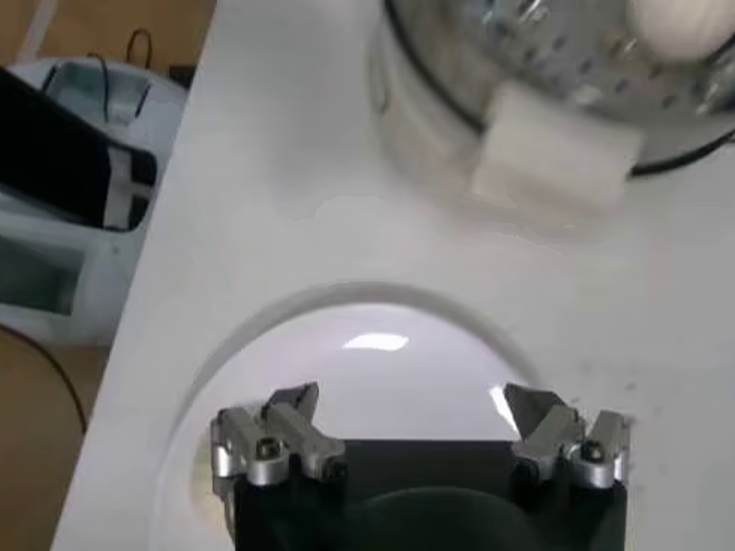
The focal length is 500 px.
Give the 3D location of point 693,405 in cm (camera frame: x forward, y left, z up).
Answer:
(42.6, -29.2, -11.6)

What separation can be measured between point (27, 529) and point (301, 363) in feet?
3.404

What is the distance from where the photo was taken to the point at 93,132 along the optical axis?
910mm

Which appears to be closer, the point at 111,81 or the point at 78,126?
the point at 78,126

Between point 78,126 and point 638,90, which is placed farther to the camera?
point 78,126

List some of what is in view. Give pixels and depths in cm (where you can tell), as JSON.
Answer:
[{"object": "steamer", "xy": [566, 75]}, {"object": "plate", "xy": [354, 367], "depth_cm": 41.0}]

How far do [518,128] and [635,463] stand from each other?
321 millimetres

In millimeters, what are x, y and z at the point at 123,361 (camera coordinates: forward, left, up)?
(409, 197, -70)

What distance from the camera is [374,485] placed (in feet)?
0.471

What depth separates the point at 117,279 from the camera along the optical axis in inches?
37.14

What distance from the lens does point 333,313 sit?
1.321 ft

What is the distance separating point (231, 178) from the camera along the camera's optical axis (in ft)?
1.486

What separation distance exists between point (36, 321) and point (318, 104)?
750 millimetres

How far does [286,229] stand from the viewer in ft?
1.459

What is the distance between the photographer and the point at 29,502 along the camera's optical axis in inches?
42.16

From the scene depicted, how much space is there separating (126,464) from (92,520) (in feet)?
0.145

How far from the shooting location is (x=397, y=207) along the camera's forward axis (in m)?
0.456

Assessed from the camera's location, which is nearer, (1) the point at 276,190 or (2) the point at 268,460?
(2) the point at 268,460
